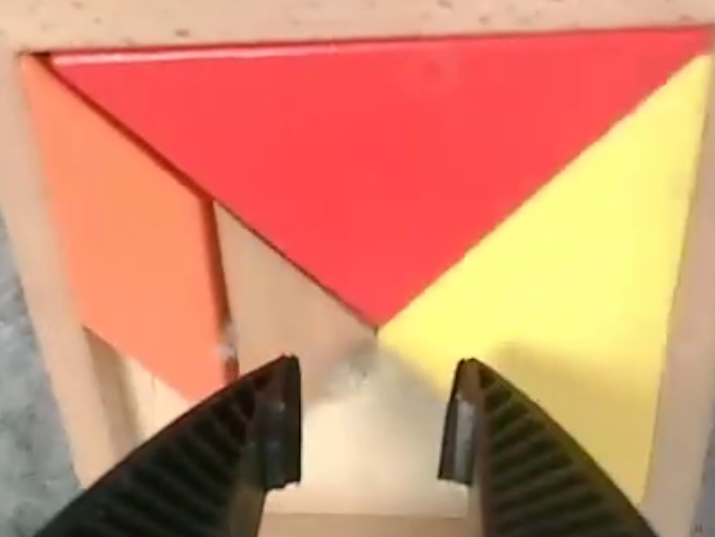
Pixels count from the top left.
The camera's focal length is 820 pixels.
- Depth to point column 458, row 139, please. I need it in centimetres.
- 12.6 cm
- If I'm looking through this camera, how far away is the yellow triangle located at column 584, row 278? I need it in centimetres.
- 13.8 cm
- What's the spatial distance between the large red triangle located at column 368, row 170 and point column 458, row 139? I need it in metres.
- 0.015 m
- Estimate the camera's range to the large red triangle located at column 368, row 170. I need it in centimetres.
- 12.9 cm
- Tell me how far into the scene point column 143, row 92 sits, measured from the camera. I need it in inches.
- 4.9 in
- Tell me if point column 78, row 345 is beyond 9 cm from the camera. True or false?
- true
